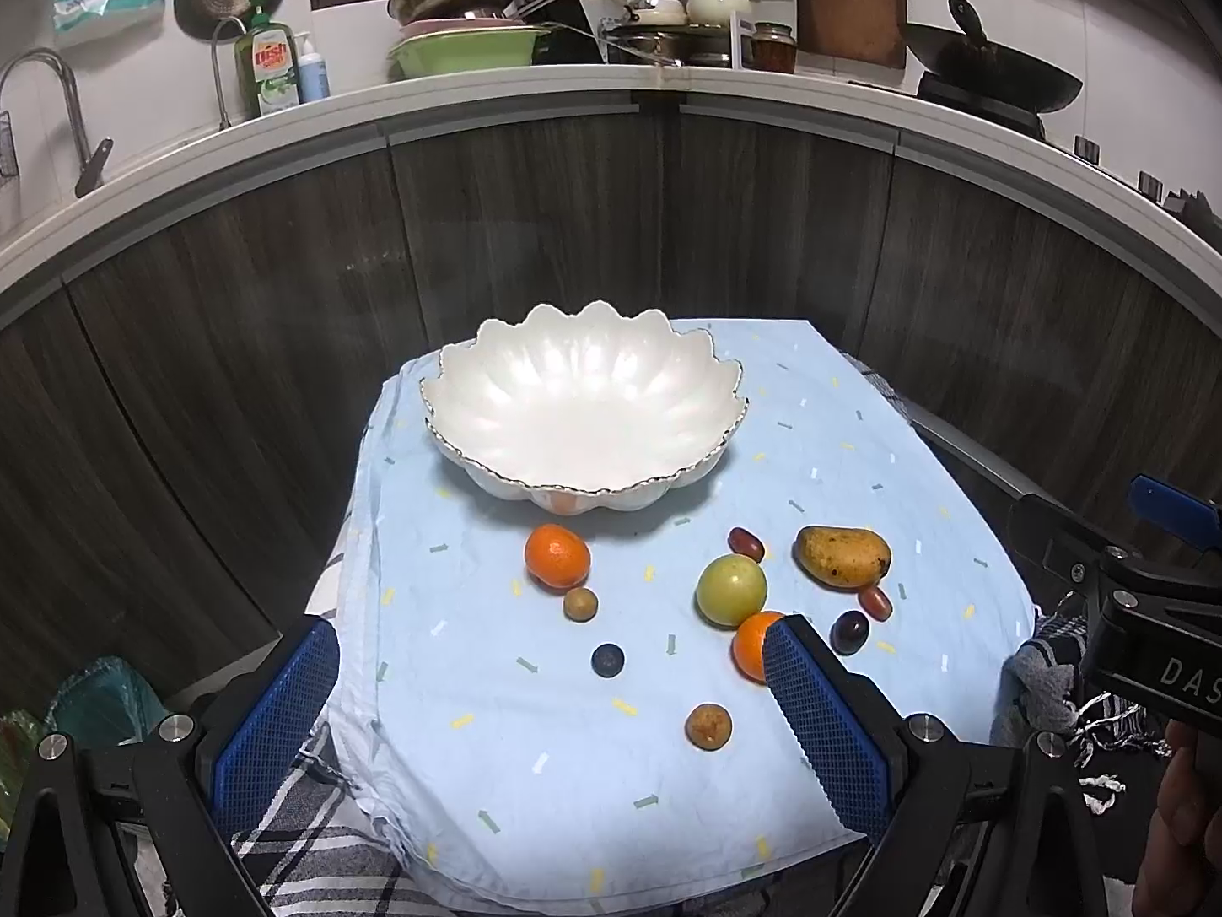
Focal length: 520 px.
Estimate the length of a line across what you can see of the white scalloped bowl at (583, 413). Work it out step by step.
Actual size ≈ 27.2 cm
Opposite edges: (425, 417), (743, 398)
Size in pixels = √((743 - 425)² + (417 - 398)²) = 319 px
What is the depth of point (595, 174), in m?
0.672
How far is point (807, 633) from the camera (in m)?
0.094
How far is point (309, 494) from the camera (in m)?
0.674
